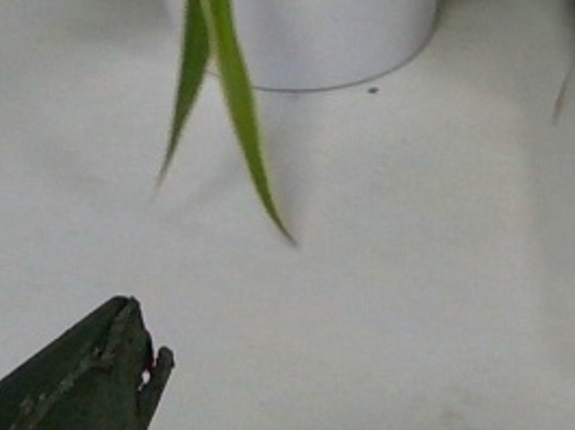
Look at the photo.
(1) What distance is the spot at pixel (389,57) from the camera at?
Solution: Approx. 16.9 inches.
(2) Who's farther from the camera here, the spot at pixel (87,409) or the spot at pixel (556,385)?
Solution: The spot at pixel (556,385).
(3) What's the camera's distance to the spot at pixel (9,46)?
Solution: Approx. 19.0 inches.
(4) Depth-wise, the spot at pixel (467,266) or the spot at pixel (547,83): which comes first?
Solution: The spot at pixel (467,266).
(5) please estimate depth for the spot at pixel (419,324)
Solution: Approx. 12.3 inches.
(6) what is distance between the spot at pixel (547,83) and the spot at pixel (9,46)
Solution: Approx. 11.2 inches.
